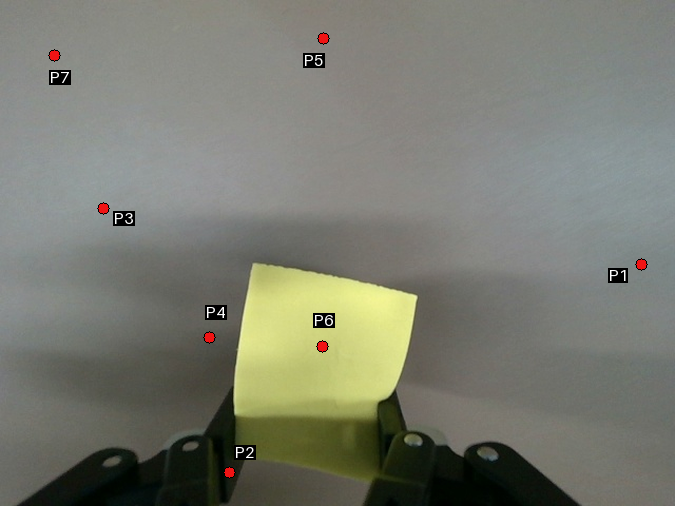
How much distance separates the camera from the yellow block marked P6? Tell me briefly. Looks like 135 millimetres.
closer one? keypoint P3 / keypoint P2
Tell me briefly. Closer: keypoint P2
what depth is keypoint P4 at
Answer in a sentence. It's roughly 300 millimetres from the lens.
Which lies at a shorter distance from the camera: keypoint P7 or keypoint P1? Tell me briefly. Closer: keypoint P1
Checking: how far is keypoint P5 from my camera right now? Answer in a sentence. It's 261 millimetres away.
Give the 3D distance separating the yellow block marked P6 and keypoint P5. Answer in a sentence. They're about 212 millimetres apart.
